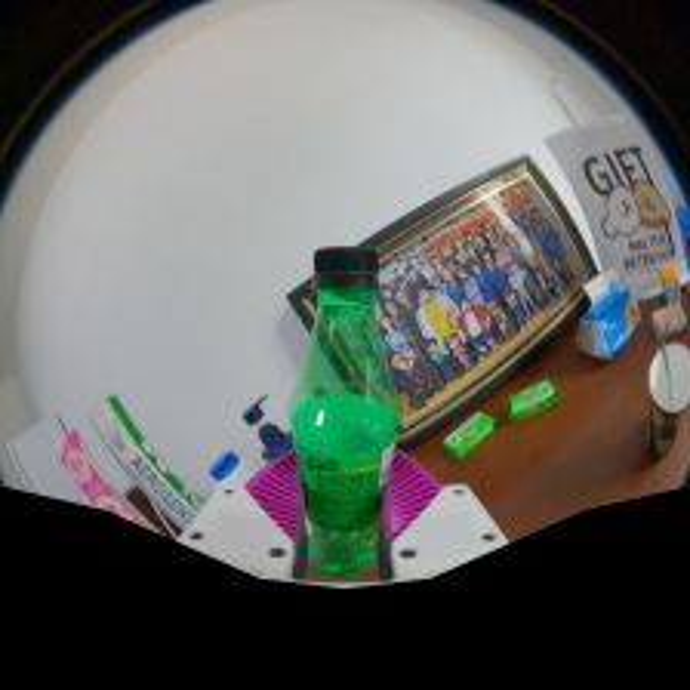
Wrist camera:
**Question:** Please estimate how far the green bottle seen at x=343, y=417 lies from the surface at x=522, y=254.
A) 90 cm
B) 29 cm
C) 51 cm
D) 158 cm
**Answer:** C) 51 cm

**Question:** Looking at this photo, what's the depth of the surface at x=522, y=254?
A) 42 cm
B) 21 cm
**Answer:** A) 42 cm

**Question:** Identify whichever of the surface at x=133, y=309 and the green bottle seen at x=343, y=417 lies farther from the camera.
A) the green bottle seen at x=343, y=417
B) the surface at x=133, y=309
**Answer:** B) the surface at x=133, y=309

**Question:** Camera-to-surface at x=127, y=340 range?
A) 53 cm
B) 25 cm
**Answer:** A) 53 cm

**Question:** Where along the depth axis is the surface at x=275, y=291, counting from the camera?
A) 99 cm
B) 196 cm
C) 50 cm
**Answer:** C) 50 cm

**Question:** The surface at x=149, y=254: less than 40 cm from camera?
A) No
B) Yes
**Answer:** A) No

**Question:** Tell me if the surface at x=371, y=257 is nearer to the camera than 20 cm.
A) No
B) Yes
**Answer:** B) Yes

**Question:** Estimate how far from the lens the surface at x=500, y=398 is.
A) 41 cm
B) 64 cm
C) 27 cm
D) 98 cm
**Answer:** A) 41 cm

